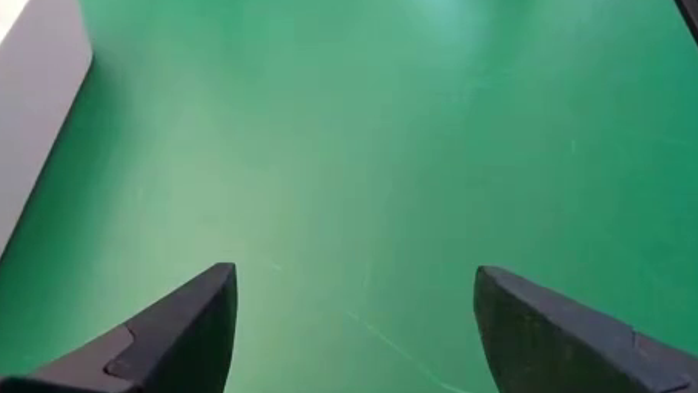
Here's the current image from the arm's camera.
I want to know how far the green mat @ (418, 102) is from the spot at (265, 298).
Approximately 11.8 cm
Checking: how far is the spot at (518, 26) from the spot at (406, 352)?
Approximately 19.0 cm
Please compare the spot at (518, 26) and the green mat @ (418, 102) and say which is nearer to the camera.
The green mat @ (418, 102)
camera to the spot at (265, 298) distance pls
Approximately 17.4 cm
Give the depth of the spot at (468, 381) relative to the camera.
Approximately 16.8 cm
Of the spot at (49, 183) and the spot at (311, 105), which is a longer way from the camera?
The spot at (311, 105)
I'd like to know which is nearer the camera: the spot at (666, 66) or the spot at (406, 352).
The spot at (406, 352)
